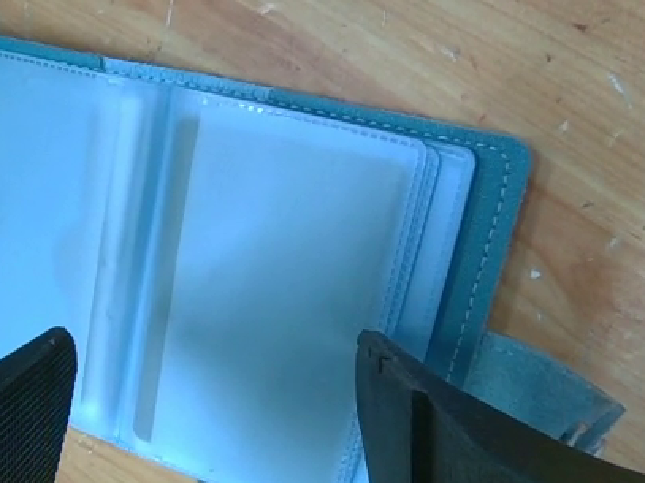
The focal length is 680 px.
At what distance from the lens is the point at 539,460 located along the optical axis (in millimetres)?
82

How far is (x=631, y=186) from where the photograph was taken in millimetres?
143

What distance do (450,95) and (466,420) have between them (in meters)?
0.078

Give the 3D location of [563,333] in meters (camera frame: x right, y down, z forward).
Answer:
(0.050, 0.020, 0.150)

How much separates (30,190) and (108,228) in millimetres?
26

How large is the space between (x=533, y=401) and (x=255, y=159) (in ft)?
0.261

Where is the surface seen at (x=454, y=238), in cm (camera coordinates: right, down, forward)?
(2.7, -0.1, 14.6)

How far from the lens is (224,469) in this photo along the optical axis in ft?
0.552

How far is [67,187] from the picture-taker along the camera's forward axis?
16.9 cm

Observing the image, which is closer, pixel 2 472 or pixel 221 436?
pixel 2 472

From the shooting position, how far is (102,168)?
0.165 m

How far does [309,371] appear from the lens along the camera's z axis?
15.8cm

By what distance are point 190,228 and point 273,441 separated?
0.055 meters

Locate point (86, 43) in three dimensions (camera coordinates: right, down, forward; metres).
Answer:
(-0.061, -0.052, 0.172)

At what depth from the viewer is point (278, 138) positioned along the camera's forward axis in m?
0.152

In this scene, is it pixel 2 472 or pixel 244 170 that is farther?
pixel 244 170

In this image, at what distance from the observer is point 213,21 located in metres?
0.162

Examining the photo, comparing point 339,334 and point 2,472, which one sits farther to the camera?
point 339,334

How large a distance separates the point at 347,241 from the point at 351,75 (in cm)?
3.7

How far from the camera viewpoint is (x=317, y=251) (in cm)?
15.3

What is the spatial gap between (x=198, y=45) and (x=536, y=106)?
0.078 m
